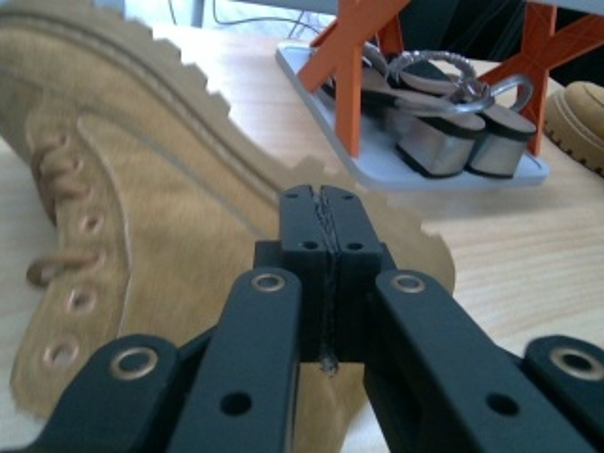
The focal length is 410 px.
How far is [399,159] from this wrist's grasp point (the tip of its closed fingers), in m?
0.291

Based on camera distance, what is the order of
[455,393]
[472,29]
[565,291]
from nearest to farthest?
[455,393], [565,291], [472,29]

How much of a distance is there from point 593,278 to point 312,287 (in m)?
0.356

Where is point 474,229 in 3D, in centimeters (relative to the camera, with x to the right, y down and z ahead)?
(14.6, 0.2, 35.1)

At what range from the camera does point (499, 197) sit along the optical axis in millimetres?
398

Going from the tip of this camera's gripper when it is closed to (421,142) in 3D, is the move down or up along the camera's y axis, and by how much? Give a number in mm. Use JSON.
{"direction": "up", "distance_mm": 68}

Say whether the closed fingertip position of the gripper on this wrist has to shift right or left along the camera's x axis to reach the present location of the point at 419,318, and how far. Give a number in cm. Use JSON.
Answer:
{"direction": "right", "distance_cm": 1.8}

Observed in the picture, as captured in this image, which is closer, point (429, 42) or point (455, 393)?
point (455, 393)

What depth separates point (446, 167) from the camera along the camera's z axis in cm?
35.9

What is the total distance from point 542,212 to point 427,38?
1.701 metres

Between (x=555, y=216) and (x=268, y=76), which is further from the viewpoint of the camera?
(x=268, y=76)

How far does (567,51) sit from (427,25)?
161.6cm

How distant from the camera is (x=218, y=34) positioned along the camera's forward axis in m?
0.489

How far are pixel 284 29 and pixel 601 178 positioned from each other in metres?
2.069

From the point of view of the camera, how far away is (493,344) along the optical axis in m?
0.062

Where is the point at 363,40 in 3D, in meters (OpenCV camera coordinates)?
(0.049, -0.151, 0.334)

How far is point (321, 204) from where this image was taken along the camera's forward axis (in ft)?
0.375

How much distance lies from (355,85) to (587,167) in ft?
1.107

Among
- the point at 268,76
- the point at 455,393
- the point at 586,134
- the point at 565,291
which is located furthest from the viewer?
the point at 586,134

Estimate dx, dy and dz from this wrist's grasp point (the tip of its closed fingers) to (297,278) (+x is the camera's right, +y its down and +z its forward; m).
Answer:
(-0.002, 0.015, -0.030)

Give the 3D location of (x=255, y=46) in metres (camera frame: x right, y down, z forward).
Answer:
(-0.056, -0.218, 0.491)

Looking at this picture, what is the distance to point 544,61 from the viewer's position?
43.4 cm

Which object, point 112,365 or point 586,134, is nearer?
point 112,365

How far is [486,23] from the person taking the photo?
5.409ft

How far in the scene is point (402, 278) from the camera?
8.0 cm

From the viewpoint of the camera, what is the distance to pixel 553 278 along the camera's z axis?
333mm

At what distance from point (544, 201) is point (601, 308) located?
5.08 inches
